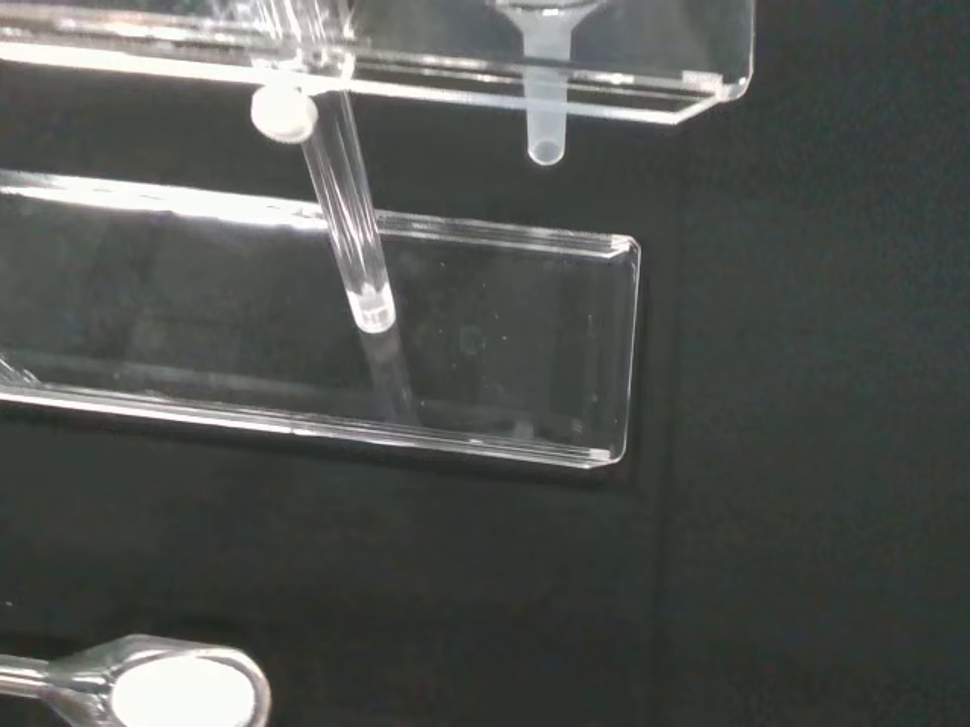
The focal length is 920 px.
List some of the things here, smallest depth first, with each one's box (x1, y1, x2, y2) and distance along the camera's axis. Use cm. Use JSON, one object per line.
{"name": "translucent plastic funnel", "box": [494, 0, 606, 165], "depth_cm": 17.4}
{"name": "white ball", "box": [250, 86, 318, 144], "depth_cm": 20.5}
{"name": "clear acrylic rack", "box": [0, 0, 753, 468], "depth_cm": 35.7}

